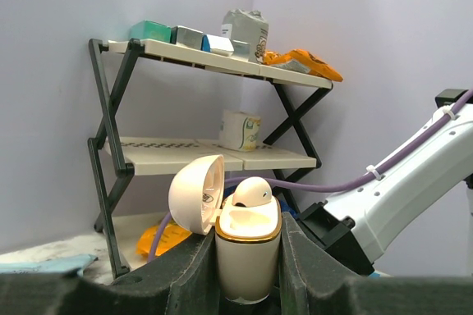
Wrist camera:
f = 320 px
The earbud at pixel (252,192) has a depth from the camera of 13 centimeters.
